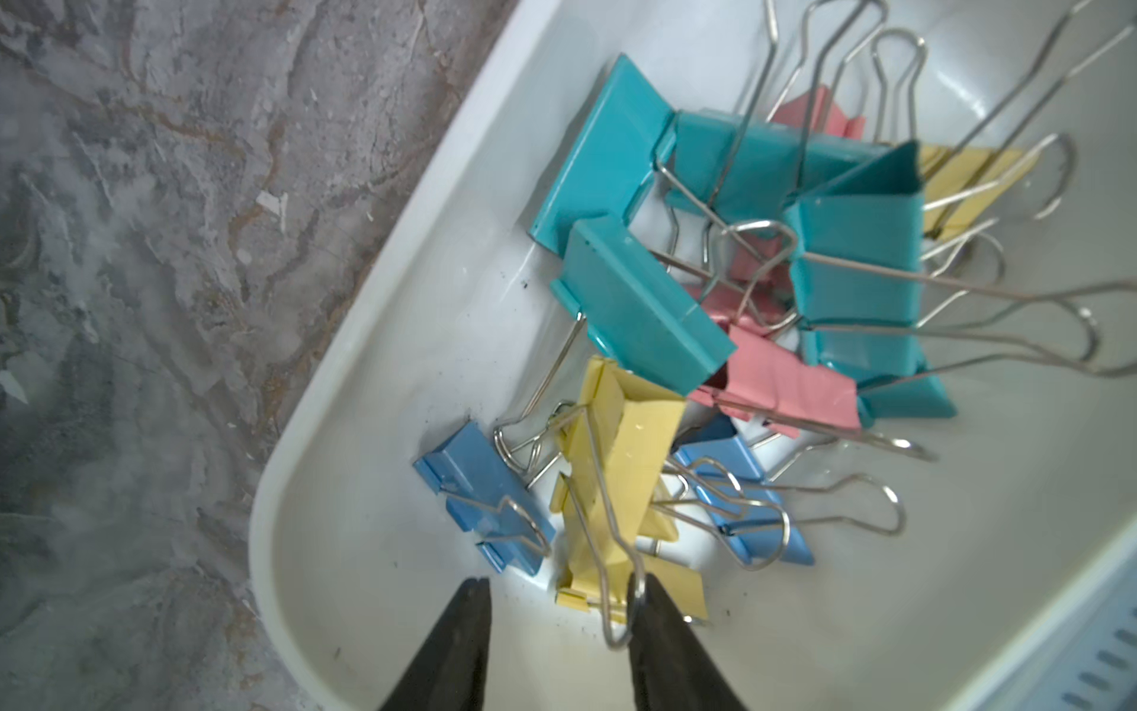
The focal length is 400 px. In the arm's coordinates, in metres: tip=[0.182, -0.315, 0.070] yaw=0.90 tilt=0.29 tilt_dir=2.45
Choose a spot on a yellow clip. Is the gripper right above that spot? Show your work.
Yellow clip: at (621, 467)
Where the gripper would land: (557, 501)
Gap right in the image: about 0.017 m
Gap up in the image: about 0.022 m
Image right, in the arm's axes = (cos(yaw), sin(yaw)) = (cos(0.90), sin(0.90)) = (0.622, 0.783)
Image up, in the arm's axes = (-sin(yaw), cos(yaw)) = (-0.783, 0.622)
Move = gap right * image right + gap up * image up = 0.017 * (0.622, 0.783) + 0.022 * (-0.783, 0.622) = (-0.007, 0.027) m
New position = tip + move = (0.182, -0.315) + (-0.007, 0.027) = (0.175, -0.288) m
Distance to move = sqrt((-0.007)^2 + 0.027^2) = 0.028 m
Lined up (within 0.02 m)? 0.028 >= 0.02, so no
